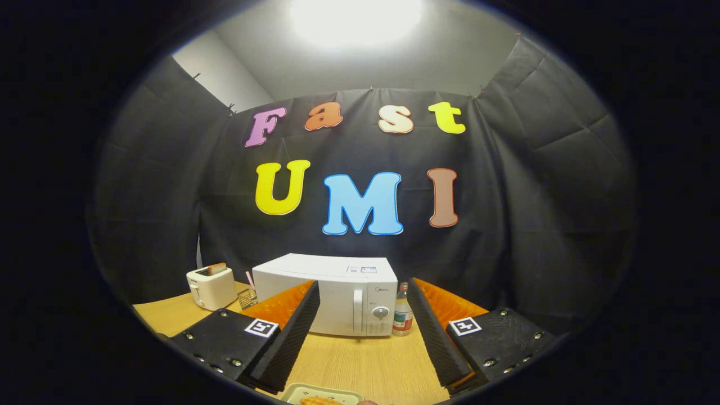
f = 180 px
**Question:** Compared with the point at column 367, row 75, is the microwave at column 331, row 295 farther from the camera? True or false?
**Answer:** false

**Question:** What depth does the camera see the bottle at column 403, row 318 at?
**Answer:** 41.8 centimeters

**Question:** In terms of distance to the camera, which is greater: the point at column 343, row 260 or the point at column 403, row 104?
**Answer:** the point at column 403, row 104

